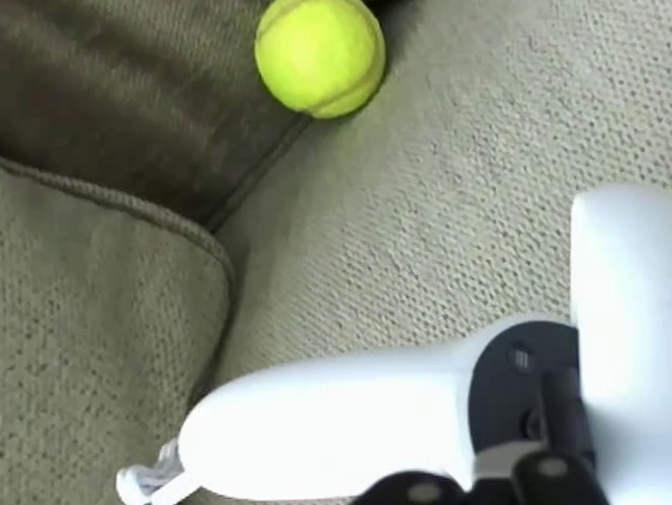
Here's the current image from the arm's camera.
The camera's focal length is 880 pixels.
lens-to-darker seat cushion at 107,52 distance - 45.2 centimeters
lens-to-fuzzy yellow-green tennis ball at 320,52 distance - 42.5 centimeters
lens-to-pixel 96,331 distance - 35.7 centimeters
lens-to-pixel 144,66 distance - 45.7 centimeters
lens-to-pixel 165,47 distance - 45.5 centimeters
